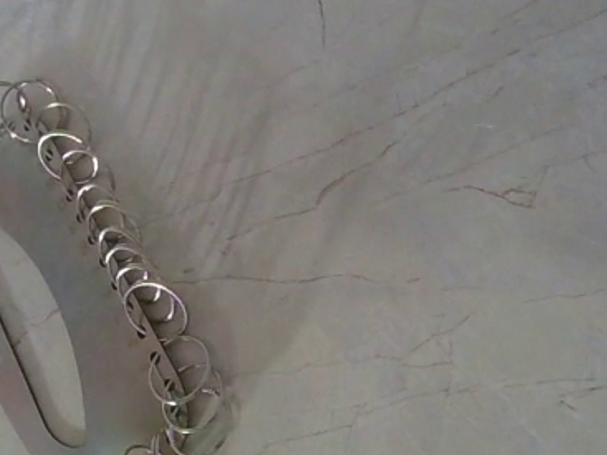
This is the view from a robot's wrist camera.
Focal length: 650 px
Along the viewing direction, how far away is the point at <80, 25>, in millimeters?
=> The depth is 248 millimeters.
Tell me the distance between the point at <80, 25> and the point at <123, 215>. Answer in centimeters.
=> That's roughly 7.9 centimeters.
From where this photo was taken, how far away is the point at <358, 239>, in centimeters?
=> 18.8 centimeters, roughly.
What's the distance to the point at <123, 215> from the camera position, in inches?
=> It's roughly 8.9 inches from the lens.
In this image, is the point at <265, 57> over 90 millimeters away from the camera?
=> yes
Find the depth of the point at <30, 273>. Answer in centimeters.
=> Roughly 24.3 centimeters.
